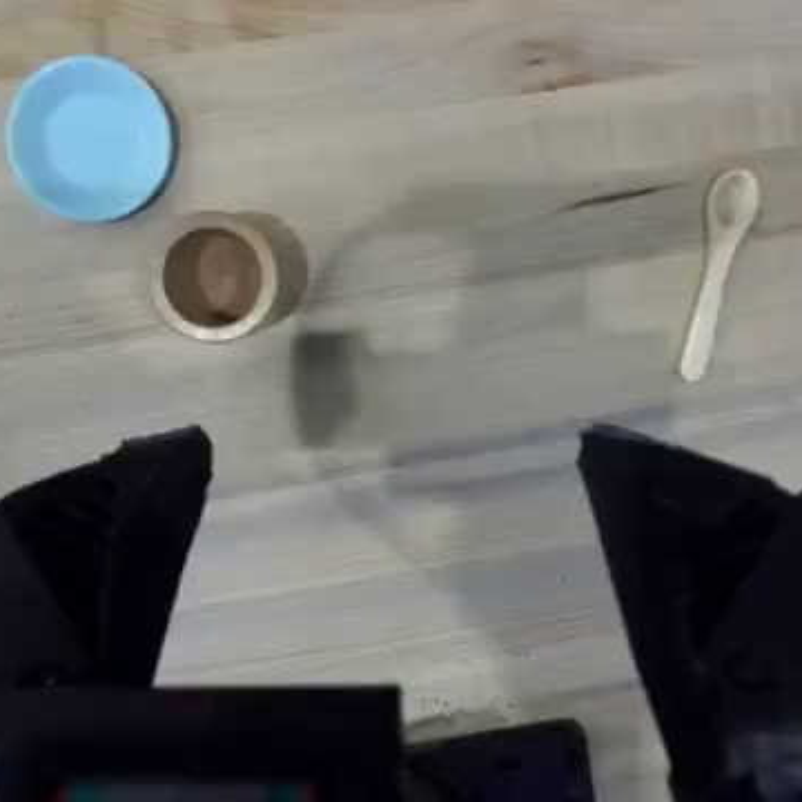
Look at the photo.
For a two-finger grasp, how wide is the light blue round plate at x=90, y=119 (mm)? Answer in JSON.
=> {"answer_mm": 81}
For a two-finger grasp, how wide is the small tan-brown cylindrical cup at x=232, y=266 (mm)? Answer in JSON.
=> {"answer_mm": 75}
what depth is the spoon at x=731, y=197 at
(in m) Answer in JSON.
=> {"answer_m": 0.418}
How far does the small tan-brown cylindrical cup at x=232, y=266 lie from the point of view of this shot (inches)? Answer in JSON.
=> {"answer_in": 15.1}
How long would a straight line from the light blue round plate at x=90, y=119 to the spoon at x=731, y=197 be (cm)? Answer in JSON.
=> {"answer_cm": 32.5}
